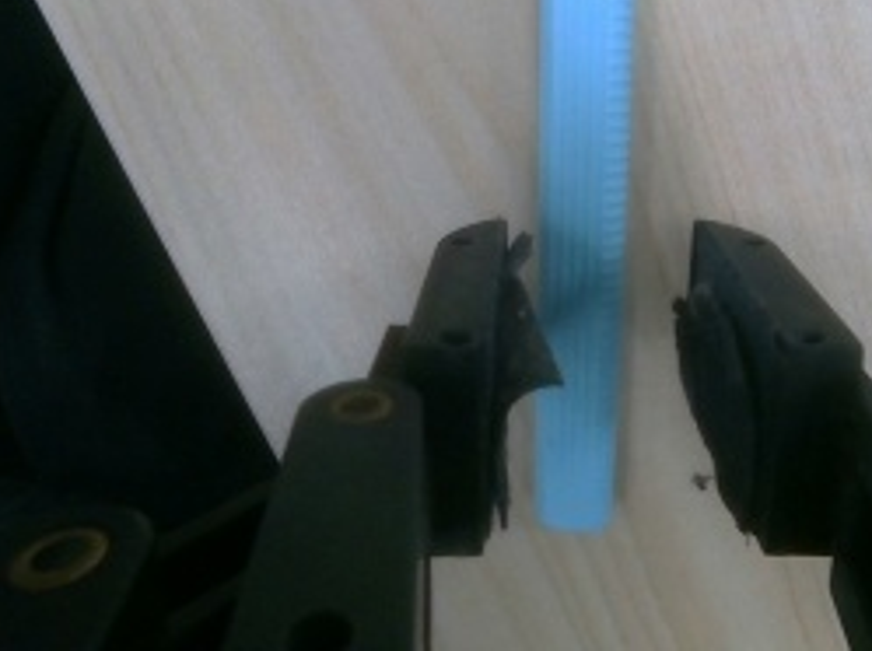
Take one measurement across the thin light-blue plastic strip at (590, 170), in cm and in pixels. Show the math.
Actual size ≈ 1.2 cm
Edges: (541, 170), (625, 171)
Size in the image = √((625 - 541)² + (171 - 170)²) = 84 px
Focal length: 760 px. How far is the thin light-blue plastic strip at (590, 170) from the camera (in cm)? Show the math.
Distance = focal length × actual size / size in the image = 760 × 1.2 / 84 = 10.9 cm
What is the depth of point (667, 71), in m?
0.11
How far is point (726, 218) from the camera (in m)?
0.12
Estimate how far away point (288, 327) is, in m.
0.13
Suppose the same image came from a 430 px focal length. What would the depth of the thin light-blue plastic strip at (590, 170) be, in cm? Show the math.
Distance = focal length × actual size / size in the image = 430 × 1.2 / 84 = 6.1 cm
